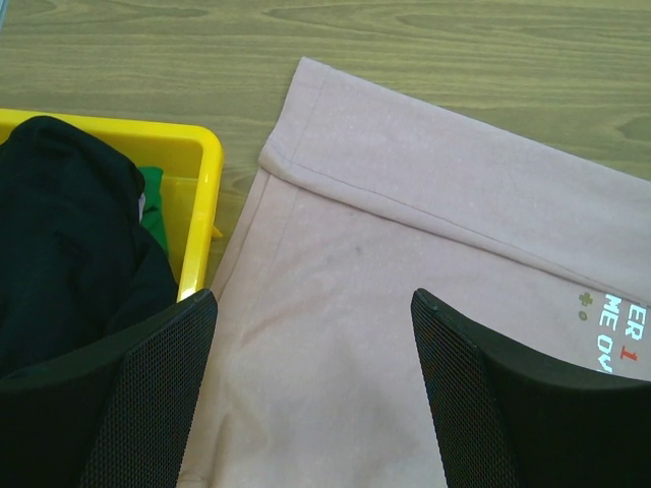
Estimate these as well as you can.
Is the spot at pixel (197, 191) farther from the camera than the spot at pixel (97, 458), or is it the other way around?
The spot at pixel (197, 191).

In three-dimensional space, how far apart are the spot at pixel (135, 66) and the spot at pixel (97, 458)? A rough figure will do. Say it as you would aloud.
Thirty-six centimetres.

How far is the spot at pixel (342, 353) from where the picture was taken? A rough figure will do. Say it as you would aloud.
Twenty-nine centimetres.

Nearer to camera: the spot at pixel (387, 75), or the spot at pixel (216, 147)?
The spot at pixel (216, 147).

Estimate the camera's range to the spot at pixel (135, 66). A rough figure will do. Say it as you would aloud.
Thirty-four centimetres.

